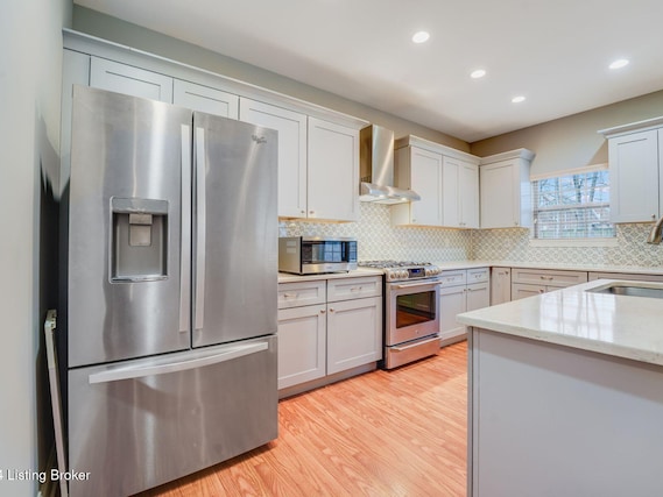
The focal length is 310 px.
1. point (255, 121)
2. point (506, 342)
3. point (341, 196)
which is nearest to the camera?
point (506, 342)

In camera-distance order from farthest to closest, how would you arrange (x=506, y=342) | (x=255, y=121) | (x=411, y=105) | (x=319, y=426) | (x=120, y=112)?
(x=411, y=105) > (x=255, y=121) > (x=319, y=426) > (x=120, y=112) > (x=506, y=342)

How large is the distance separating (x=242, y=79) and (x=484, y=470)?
3125 mm

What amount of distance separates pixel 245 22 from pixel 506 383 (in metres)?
2.71

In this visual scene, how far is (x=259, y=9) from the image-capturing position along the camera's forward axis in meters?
2.13

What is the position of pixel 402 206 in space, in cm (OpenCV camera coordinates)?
(87, -51, 380)

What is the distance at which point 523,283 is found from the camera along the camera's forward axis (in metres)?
3.78

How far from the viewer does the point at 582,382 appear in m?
0.86

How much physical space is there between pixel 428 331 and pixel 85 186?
3024 mm

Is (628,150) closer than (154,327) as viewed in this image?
No

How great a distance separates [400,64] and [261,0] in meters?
1.31

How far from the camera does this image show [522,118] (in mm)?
3973

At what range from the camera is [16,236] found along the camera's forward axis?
1035 millimetres

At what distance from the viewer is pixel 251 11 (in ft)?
7.04

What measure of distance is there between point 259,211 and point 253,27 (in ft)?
5.05

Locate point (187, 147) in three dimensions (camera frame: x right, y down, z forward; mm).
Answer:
(-715, -503, 1548)

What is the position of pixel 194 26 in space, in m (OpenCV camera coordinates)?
(-1.02, -1.65, 2.31)

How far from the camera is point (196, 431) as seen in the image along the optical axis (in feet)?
5.11

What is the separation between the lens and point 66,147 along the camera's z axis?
5.96ft

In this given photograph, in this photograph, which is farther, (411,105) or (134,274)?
(411,105)

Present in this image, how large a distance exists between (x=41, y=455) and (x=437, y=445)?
6.40ft

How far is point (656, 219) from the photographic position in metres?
3.10

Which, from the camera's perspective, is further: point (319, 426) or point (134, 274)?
point (319, 426)
